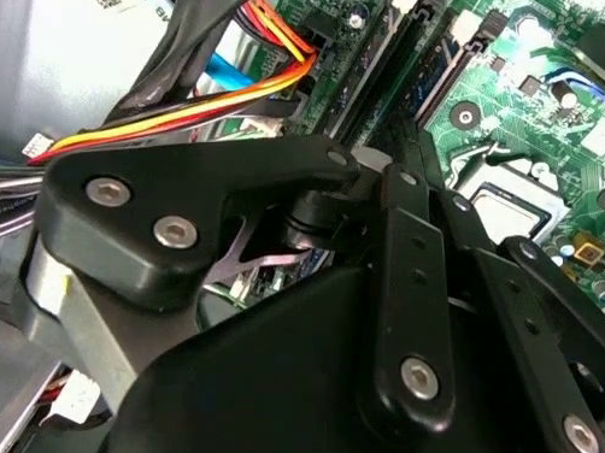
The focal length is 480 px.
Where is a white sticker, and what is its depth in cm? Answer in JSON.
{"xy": [76, 400], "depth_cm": 15.9}
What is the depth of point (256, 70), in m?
0.178
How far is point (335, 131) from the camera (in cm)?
17.7
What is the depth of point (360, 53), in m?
0.165
